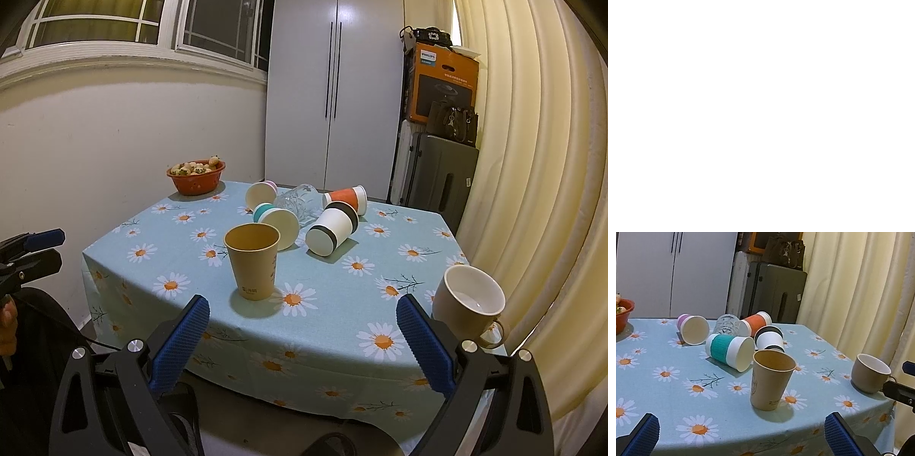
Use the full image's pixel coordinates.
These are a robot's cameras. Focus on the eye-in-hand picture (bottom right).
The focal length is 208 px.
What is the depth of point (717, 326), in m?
0.513
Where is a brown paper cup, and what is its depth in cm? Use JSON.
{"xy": [770, 380], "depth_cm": 30.9}
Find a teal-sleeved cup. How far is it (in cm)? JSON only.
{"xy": [730, 352], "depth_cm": 41.5}
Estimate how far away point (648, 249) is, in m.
1.384
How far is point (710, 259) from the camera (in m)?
1.604
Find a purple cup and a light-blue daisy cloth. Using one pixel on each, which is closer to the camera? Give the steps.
Purple cup: at (693, 329), depth ~ 50.1 cm
Light-blue daisy cloth: at (661, 388), depth ~ 34.6 cm
Depths: 34.6 < 50.1
Answer: light-blue daisy cloth
